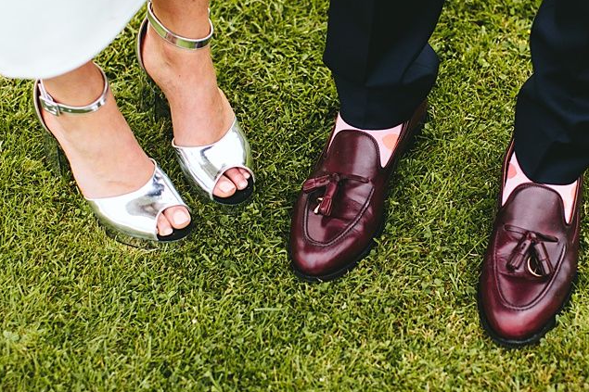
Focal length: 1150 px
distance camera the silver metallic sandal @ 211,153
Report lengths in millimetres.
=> about 1329 millimetres
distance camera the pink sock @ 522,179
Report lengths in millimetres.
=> about 1268 millimetres
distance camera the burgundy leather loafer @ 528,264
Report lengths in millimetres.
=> about 1229 millimetres
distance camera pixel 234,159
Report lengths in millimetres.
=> about 1330 millimetres
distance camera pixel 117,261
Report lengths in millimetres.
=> about 1293 millimetres
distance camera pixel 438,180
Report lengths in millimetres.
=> about 1358 millimetres
